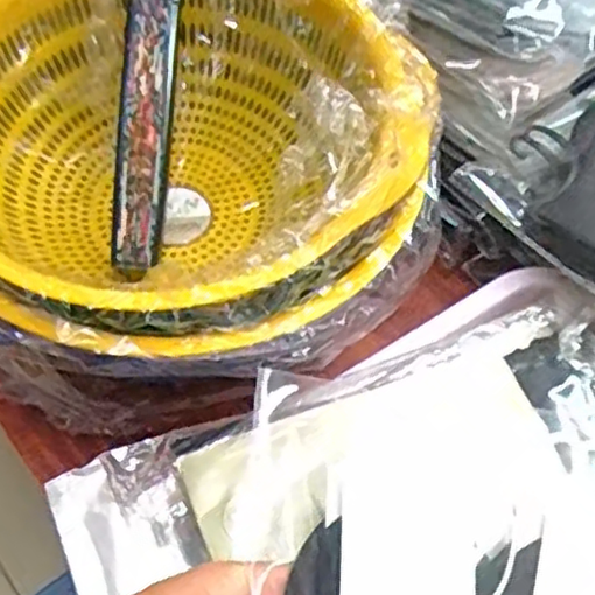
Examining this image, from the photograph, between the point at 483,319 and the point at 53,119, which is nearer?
the point at 483,319

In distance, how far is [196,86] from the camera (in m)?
0.504

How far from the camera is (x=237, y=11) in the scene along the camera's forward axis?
1.581ft

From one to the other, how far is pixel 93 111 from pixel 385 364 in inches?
10.29

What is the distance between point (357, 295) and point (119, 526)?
15.3 centimetres

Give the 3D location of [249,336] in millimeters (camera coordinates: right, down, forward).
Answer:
(-22, 18, 354)

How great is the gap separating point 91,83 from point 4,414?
0.704 feet

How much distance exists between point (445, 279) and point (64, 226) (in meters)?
0.253

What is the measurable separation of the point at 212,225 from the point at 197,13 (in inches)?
5.10

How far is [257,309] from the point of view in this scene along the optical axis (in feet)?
1.156

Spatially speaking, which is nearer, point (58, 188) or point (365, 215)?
point (365, 215)

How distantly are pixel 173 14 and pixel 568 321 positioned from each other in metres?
0.282

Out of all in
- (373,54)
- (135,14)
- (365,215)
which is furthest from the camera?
(135,14)

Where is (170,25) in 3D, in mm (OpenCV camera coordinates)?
(-74, -159, 455)

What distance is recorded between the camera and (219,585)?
0.281 m

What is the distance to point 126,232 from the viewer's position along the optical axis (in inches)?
17.29

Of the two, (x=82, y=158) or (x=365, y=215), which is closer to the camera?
(x=365, y=215)

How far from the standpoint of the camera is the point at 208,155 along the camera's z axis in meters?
0.507

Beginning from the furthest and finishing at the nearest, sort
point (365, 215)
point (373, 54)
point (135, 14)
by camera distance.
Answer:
point (135, 14) → point (373, 54) → point (365, 215)

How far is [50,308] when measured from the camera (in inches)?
13.34

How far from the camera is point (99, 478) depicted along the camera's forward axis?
346mm

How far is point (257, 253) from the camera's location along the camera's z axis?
1.174ft

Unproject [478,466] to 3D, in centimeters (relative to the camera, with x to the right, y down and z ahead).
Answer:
(7.7, 7.2, 33.2)
